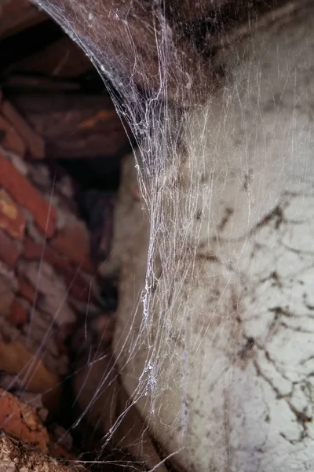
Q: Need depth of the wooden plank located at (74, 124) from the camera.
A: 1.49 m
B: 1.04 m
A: A
